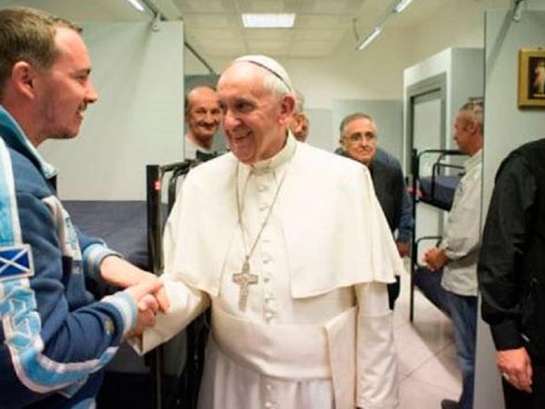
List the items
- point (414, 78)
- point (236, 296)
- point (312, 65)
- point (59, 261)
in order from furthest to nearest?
point (312, 65) → point (414, 78) → point (236, 296) → point (59, 261)

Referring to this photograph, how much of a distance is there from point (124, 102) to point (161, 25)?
1.69 feet

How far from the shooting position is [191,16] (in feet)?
21.0

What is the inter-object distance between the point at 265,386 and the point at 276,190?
55cm

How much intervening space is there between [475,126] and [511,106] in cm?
68

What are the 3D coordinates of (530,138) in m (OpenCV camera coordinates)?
(1.19, -0.30, 2.50)

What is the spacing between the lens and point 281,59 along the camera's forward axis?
8.96 meters

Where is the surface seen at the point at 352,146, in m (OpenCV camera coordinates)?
(0.45, -0.33, 3.06)

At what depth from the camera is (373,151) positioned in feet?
10.0

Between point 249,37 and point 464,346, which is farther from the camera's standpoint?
point 249,37

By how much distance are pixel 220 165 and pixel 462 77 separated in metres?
4.38

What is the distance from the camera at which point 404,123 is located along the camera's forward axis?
7.37 metres

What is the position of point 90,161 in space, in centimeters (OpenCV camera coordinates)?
(-115, -27, 342)

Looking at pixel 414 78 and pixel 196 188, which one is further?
pixel 414 78

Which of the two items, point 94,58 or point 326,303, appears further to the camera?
point 94,58

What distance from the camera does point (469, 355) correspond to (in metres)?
2.89

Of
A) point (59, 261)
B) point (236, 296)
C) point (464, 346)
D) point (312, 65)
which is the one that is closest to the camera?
point (59, 261)

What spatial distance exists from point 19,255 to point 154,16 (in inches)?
105

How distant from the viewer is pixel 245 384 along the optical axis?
1535 mm

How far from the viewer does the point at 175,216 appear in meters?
1.65

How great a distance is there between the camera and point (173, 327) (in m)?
1.46

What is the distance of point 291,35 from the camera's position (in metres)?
7.37

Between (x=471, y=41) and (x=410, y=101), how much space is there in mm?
1019
